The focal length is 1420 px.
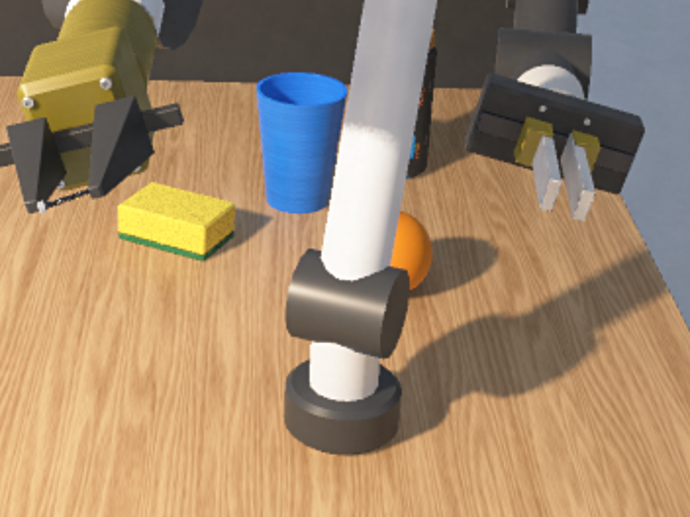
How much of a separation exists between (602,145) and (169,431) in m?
0.38

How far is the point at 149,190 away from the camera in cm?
123.1

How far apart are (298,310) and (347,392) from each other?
0.07 meters

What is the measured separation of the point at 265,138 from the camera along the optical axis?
4.117 ft

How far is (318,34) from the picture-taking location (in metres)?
1.62

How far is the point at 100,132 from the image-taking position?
0.56 meters

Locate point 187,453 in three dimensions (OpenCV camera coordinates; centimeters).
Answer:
(-10.6, 13.1, 95.6)

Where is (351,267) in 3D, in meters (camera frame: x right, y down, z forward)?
(0.004, 0.006, 0.923)

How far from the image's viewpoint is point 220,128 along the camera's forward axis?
56.86 inches

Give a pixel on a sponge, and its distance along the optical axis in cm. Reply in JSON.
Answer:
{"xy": [177, 222], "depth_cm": 118.5}

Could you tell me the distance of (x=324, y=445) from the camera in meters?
0.96

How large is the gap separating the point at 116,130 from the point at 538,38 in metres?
0.68

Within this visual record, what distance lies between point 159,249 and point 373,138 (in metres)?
0.35

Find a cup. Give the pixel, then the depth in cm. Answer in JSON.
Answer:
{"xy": [298, 138], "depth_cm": 123.6}

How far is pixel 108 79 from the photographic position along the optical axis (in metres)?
0.58

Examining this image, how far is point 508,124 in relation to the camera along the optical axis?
41.23 inches
